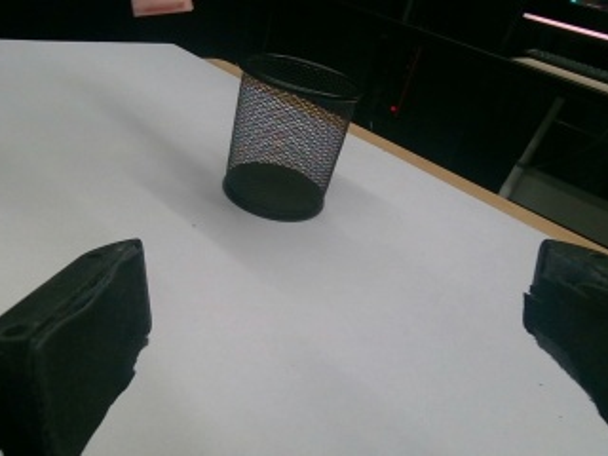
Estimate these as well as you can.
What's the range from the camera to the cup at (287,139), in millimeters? 273 mm
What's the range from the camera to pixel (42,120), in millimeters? 344 mm
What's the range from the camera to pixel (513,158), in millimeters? 1576 mm
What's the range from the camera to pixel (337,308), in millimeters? 242 mm
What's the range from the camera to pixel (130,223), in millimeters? 261 mm
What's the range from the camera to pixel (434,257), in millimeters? 316 mm
